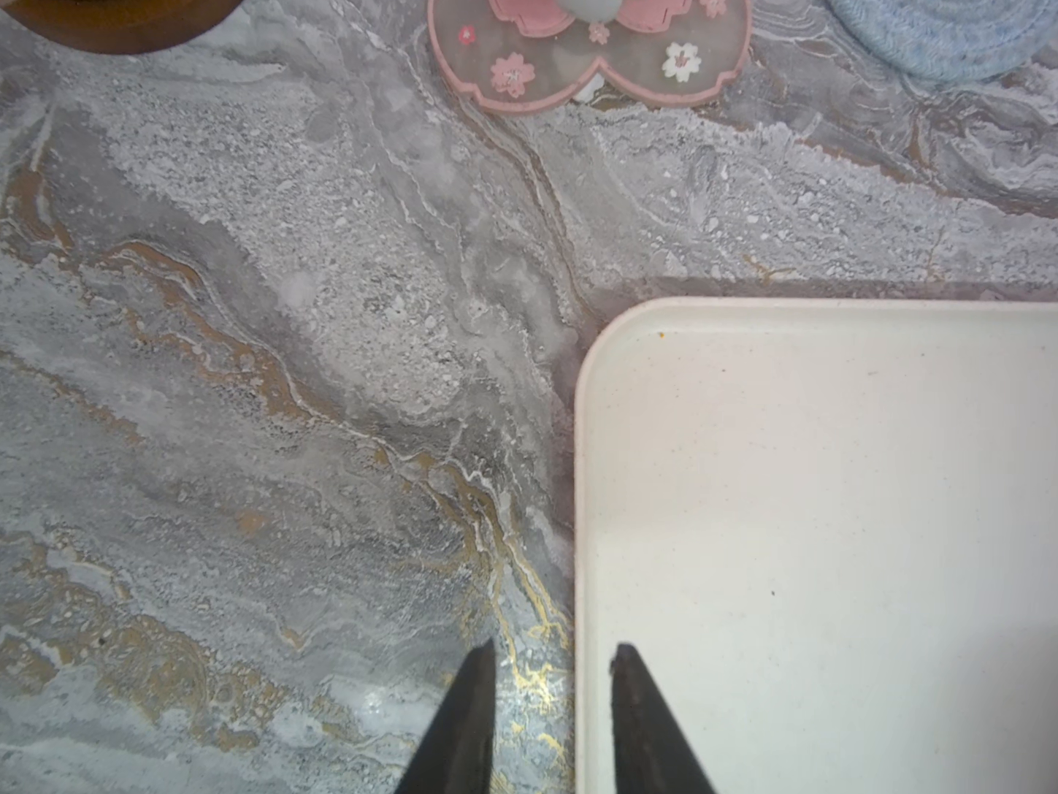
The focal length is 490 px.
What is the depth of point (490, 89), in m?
0.179
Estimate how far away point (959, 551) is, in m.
0.181
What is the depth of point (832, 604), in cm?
17.7
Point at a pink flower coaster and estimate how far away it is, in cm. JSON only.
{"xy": [513, 52], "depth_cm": 18.0}
